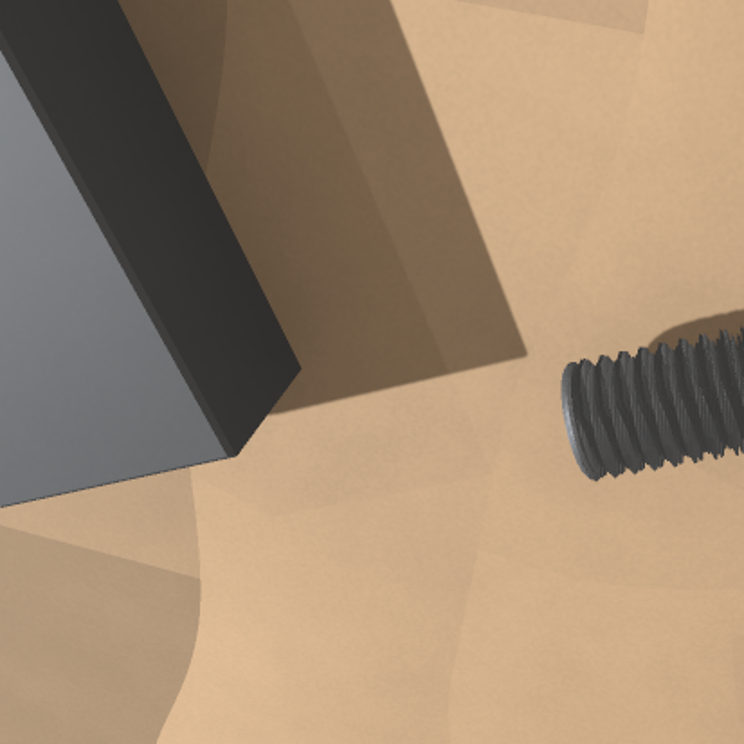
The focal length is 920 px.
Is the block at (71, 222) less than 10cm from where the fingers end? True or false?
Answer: True.
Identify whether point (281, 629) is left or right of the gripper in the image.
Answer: left
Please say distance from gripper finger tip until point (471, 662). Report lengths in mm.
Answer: 78
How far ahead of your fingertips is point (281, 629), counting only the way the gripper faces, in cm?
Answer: 7.0
